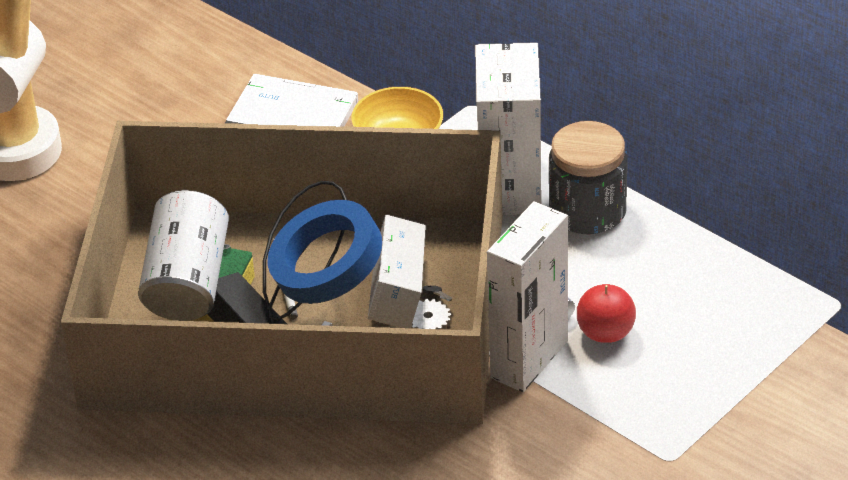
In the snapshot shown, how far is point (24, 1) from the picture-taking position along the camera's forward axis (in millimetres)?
2564

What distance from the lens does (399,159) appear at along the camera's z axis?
101.18 inches

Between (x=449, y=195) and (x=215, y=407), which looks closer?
(x=215, y=407)

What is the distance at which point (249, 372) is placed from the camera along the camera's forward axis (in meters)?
2.382

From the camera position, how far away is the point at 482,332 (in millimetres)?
2357

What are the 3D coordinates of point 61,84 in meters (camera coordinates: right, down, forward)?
(-0.413, -0.177, 2.820)

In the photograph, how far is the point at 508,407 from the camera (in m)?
2.419

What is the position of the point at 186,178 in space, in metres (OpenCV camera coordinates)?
(-0.251, -0.065, 2.614)

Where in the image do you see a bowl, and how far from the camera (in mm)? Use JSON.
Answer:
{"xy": [398, 109], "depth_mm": 2743}

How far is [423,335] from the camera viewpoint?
7.635ft

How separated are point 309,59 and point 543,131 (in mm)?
450

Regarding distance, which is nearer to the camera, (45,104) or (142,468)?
(142,468)

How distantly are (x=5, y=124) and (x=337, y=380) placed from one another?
533mm

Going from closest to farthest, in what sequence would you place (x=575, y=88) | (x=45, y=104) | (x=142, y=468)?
(x=142, y=468), (x=45, y=104), (x=575, y=88)

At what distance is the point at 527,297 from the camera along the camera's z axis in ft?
7.724

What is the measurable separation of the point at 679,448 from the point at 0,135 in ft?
2.719

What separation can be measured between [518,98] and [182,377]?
0.448m

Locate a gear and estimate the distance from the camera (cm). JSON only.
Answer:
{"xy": [431, 315], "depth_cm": 250.6}

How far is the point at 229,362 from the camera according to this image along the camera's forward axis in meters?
2.375
